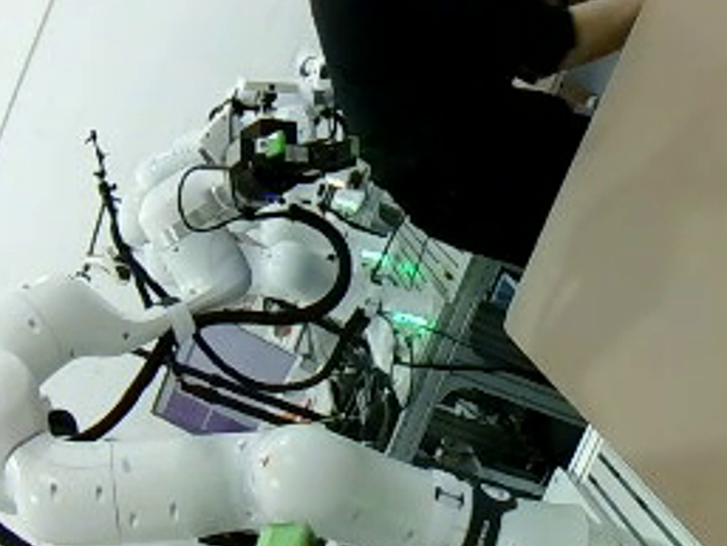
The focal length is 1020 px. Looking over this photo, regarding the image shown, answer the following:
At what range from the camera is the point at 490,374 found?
2.250 metres

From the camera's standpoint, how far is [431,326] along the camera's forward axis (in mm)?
2186

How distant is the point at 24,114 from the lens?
5.037 meters

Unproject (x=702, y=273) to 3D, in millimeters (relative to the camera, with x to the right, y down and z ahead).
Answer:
(280, 0, 820)

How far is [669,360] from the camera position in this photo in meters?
0.820

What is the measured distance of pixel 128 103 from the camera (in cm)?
514.1

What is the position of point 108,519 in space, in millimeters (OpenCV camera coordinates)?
(-274, 254, 1044)

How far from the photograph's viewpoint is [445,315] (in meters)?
2.173

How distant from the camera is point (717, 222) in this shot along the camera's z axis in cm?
82.8

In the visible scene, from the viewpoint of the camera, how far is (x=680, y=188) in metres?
0.928

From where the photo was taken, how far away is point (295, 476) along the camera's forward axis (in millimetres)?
1022

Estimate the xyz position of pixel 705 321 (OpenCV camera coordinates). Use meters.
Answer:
(0.271, 0.039, 0.787)
